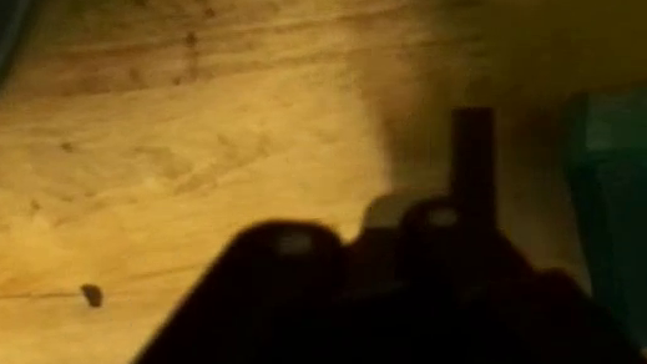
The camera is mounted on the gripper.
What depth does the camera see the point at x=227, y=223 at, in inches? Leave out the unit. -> 8.0
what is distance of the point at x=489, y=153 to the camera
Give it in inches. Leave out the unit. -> 5.7
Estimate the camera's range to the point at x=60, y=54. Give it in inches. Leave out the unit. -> 7.8
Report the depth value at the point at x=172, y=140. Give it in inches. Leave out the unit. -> 7.8
